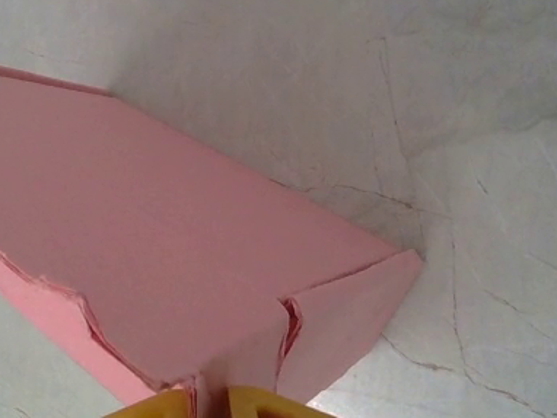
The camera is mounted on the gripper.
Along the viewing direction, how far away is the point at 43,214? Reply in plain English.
Relative to the camera, the point at 43,214 sits at a depth of 106 millimeters.
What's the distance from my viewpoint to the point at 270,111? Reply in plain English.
Looking through the camera, the point at 270,111 is about 220 millimeters away.
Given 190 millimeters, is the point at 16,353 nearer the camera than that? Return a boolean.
false
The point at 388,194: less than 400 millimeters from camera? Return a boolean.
true
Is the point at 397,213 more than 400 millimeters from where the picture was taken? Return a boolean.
false
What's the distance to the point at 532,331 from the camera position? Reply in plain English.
Seen from the camera, the point at 532,331 lies at a depth of 186 millimeters.
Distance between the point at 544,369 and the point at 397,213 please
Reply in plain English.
The point at 544,369 and the point at 397,213 are 64 millimeters apart.
